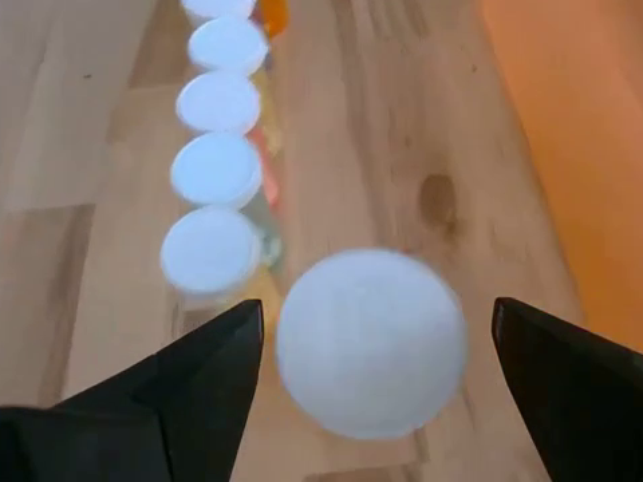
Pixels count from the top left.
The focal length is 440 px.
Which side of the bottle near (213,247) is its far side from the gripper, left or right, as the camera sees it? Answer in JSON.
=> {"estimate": "left"}
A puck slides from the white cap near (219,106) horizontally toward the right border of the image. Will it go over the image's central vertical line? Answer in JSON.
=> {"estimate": "yes"}
